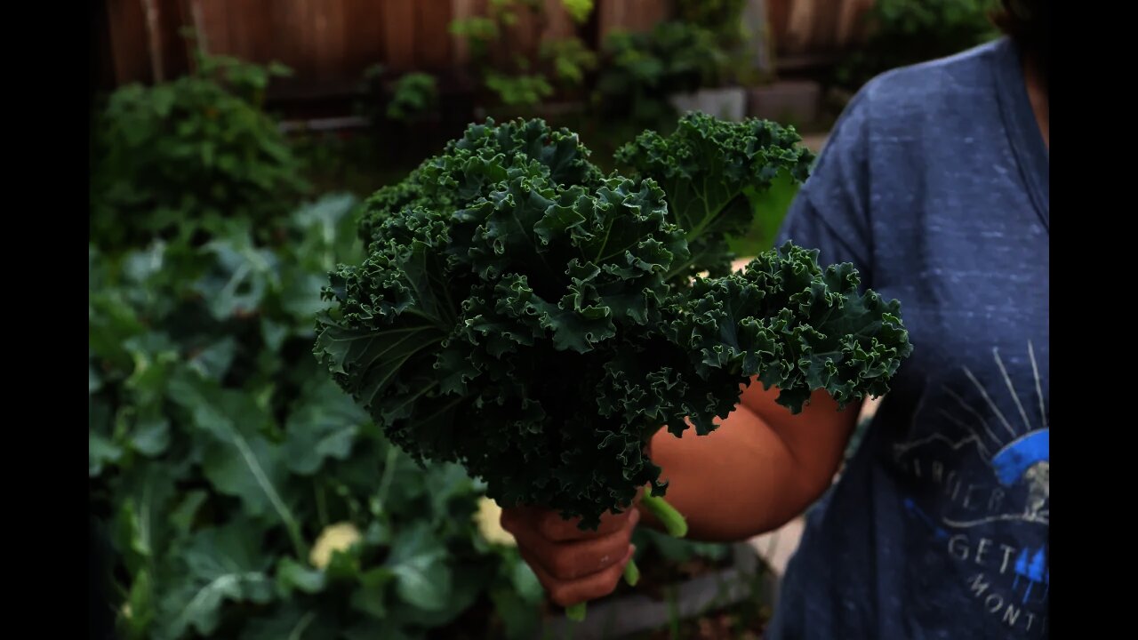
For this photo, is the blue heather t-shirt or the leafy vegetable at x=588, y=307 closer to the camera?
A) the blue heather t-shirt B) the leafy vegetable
B)
